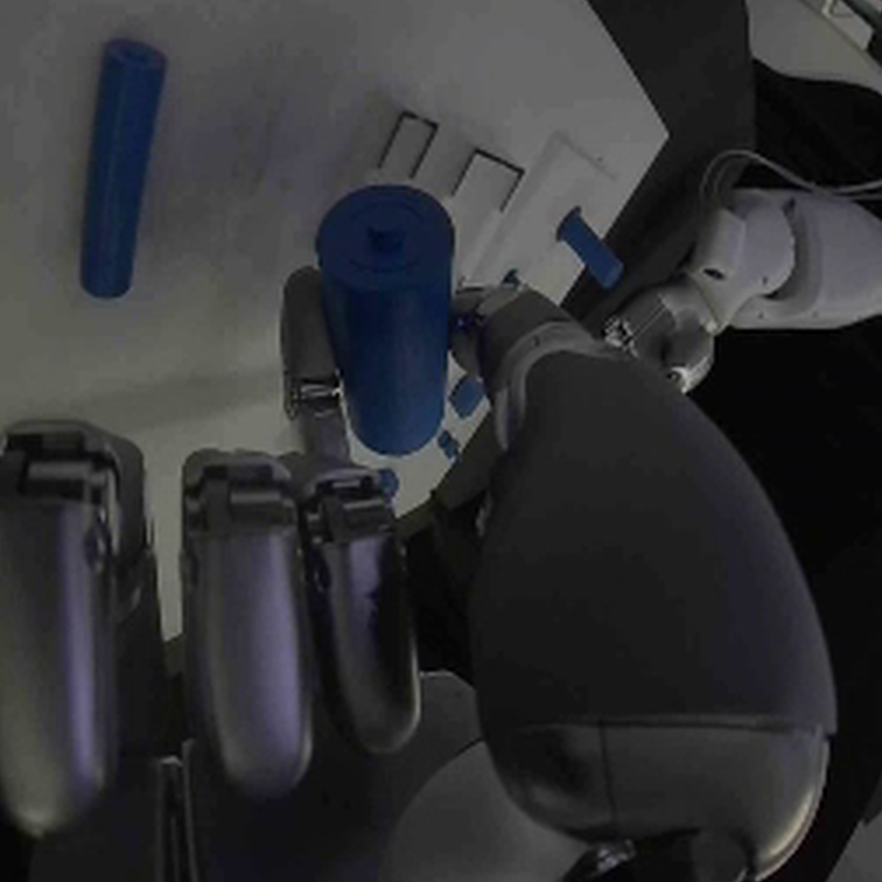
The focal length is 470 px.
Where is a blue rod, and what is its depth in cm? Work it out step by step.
Pixel: (124, 162)
Endpoints: (98, 295), (136, 42)
Size in the image = √((136 − 98)² + (295 − 42)²) = 256 px
True size ≈ 5.1 cm
Distance from the camera = focal length × true size / size in the image = 470 × 5.1 / 256 = 9.4 cm
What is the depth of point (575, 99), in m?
0.211
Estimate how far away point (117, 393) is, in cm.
14.5
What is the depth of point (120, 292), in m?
0.108
